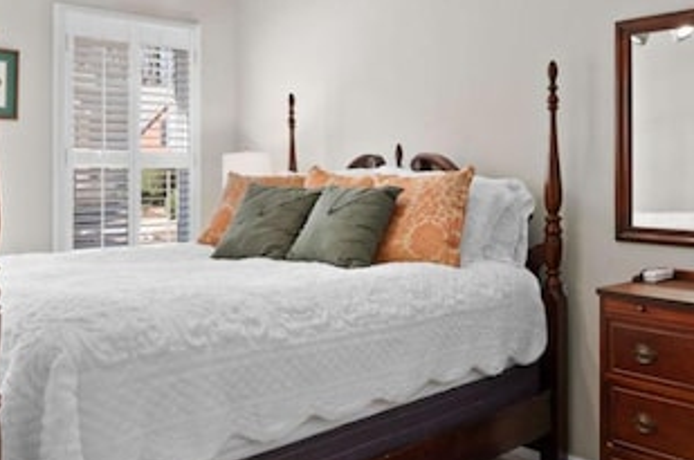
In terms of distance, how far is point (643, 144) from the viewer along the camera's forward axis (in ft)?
10.1

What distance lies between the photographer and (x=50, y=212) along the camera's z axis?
417 centimetres

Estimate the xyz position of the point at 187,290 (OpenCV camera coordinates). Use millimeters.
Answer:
(-463, 172, 2119)

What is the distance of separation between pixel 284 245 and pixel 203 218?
190cm

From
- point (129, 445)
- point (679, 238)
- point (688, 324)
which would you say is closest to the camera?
point (129, 445)

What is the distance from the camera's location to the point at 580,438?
3.35 m

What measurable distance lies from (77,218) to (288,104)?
147cm

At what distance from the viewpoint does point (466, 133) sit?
12.1 ft

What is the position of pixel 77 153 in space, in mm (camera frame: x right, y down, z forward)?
(-1596, -453, 4238)

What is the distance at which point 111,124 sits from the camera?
4.40m

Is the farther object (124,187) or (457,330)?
(124,187)

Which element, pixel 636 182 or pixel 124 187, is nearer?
pixel 636 182

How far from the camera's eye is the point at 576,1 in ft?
10.6

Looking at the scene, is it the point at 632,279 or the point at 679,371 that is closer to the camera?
the point at 679,371

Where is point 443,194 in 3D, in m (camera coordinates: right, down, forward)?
(0.39, -0.15, 3.10)

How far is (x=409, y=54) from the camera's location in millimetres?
3901

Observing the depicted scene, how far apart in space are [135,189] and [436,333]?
2.57 metres

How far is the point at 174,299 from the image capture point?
6.59 feet

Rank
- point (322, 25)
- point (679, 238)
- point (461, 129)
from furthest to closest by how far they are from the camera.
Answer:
point (322, 25) > point (461, 129) > point (679, 238)

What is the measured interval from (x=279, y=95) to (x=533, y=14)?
1.85 metres

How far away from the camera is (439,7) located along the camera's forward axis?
12.3 feet

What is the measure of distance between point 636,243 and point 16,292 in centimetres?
236

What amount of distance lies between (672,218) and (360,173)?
1359mm
